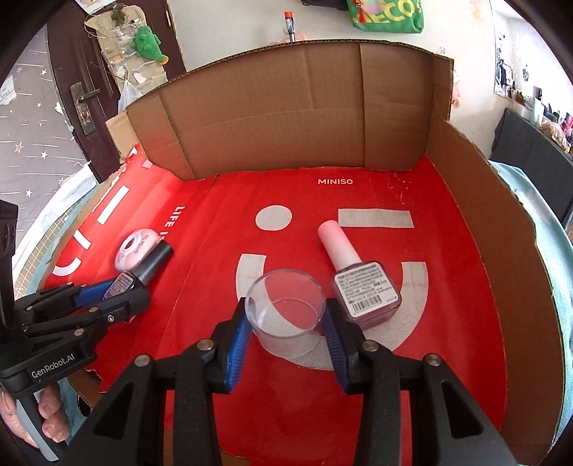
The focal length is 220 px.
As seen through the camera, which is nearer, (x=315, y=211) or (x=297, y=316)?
(x=297, y=316)

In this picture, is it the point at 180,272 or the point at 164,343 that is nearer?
the point at 164,343

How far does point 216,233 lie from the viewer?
186mm

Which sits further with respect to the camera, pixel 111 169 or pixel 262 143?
pixel 111 169

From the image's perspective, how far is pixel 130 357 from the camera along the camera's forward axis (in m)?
0.120

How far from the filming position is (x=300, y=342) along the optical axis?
103mm

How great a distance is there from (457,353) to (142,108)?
14.70 inches

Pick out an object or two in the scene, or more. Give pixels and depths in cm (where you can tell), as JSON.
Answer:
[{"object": "large smiling-face logo", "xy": [272, 218], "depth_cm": 19.0}, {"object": "clear plastic cup", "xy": [287, 308]}, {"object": "pink nail polish bottle", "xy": [357, 283], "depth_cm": 11.6}, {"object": "green bag", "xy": [386, 14]}]

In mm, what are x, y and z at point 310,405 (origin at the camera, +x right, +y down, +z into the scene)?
(12, 84, 95)

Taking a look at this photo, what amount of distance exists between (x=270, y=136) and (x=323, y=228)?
12.4 centimetres

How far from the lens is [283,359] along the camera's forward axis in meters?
0.115

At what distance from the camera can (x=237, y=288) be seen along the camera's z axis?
0.485 feet

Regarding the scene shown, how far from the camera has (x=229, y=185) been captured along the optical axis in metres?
0.229

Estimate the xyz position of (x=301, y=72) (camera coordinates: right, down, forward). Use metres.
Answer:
(0.013, -0.158, 0.149)

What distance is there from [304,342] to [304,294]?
0.094 ft

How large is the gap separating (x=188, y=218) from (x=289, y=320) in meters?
0.152

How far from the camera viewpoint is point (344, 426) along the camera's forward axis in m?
0.084

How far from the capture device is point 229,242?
17.8 centimetres
